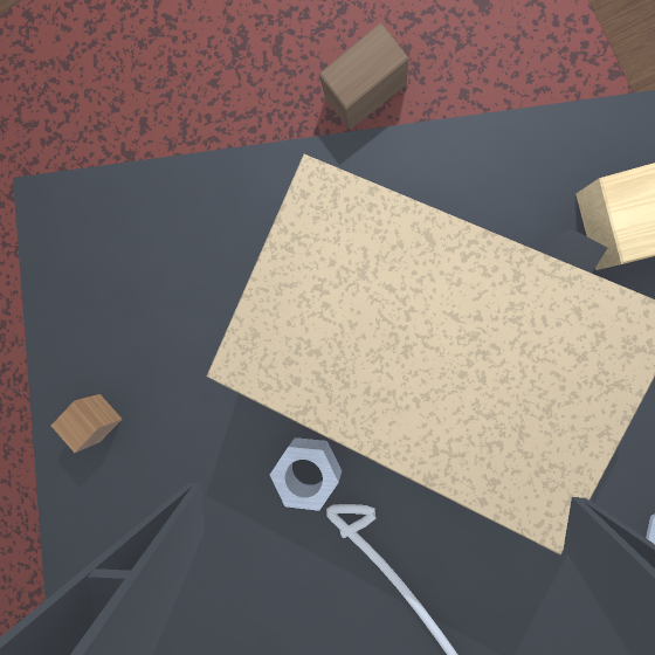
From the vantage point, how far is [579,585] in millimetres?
257

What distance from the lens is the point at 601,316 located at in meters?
0.19

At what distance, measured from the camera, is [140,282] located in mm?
294

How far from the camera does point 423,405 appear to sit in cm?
20.1

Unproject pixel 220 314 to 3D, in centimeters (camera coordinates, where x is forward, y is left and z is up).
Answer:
(28.6, 7.5, 0.9)

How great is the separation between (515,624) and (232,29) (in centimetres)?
43.7

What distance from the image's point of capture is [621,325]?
0.19m

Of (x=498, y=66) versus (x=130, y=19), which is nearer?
(x=498, y=66)

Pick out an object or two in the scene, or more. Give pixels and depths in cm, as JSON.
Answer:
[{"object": "nut", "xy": [301, 490], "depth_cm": 26.9}, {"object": "box", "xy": [440, 350], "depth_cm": 20.0}, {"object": "block", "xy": [577, 250], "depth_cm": 23.3}]

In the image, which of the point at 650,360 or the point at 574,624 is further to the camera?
the point at 574,624

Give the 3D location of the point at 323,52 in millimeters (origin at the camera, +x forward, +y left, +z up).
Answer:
(276, 3, 185)

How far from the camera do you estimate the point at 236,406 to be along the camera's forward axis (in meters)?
0.29

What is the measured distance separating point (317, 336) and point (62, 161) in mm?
248

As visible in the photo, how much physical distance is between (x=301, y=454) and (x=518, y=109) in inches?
10.07

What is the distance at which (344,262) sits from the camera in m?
0.20

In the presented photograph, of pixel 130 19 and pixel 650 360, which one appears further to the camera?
pixel 130 19

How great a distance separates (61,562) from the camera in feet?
1.01
